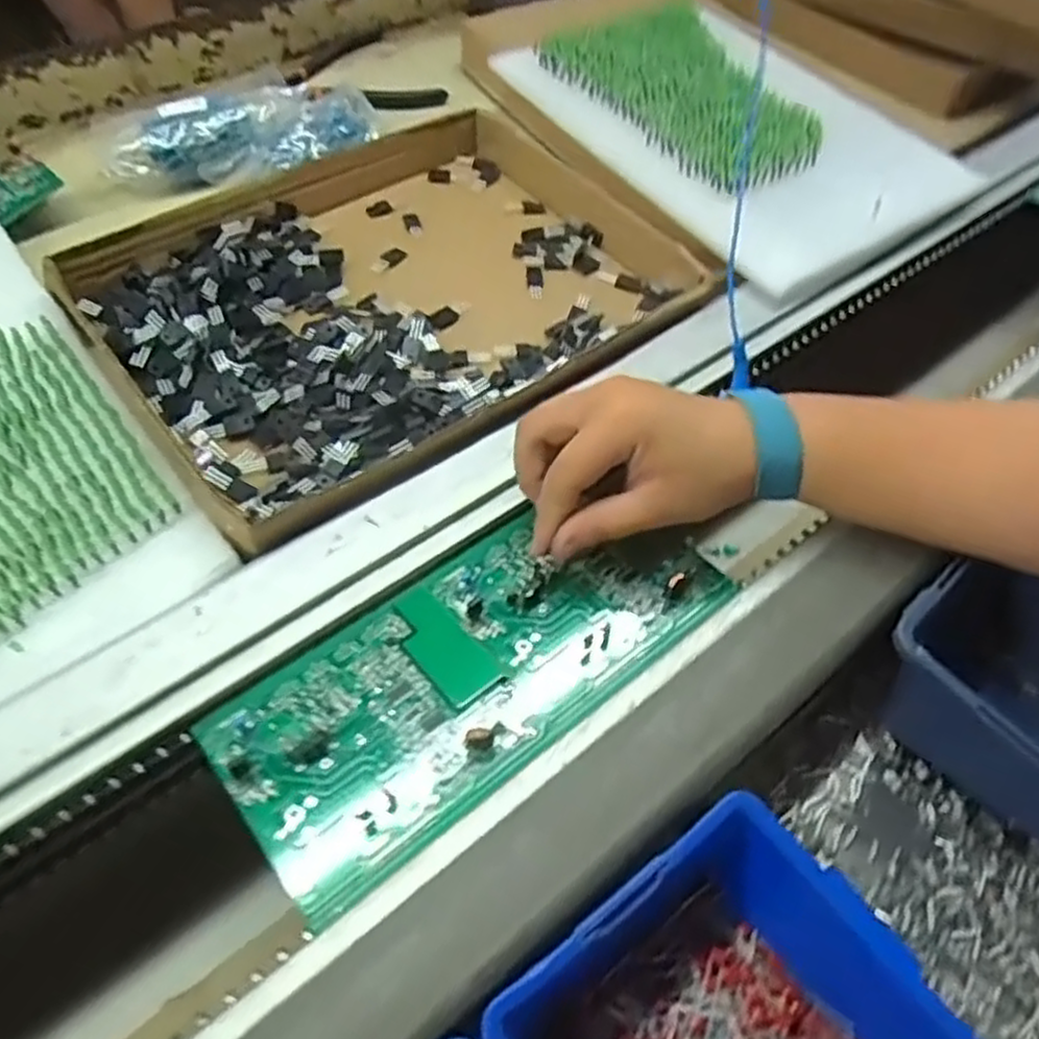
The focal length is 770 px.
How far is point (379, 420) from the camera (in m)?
0.445
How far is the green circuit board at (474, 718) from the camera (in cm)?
32.5
